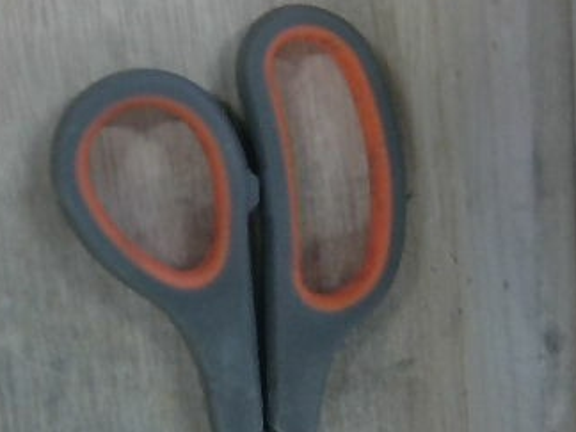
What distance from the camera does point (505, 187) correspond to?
181mm

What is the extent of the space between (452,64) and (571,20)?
0.037 m

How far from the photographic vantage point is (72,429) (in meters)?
0.185

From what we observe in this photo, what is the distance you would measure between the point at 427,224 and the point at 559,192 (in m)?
0.040

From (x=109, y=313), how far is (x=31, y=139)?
42mm

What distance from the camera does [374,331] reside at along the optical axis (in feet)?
0.663

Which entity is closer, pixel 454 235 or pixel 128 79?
pixel 128 79

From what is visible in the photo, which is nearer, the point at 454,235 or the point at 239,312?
the point at 239,312

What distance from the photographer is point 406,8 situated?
7.62 inches

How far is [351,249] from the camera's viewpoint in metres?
0.198

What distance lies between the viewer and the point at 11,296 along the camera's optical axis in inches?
7.00

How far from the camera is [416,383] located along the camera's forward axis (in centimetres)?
20.6

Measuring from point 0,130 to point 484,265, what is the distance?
11.2cm

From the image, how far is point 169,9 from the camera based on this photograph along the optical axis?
18.0 cm

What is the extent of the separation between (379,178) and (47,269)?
78 millimetres

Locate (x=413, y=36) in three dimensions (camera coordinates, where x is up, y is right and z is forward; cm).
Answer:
(4.2, 2.9, 19.5)

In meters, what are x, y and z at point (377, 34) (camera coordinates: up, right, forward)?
(0.042, 0.021, 0.193)

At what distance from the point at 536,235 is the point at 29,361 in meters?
0.113

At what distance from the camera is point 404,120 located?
0.197 m

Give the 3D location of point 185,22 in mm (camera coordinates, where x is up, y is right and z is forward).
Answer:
(42, -22, 181)

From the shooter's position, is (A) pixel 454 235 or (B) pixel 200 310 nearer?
(B) pixel 200 310
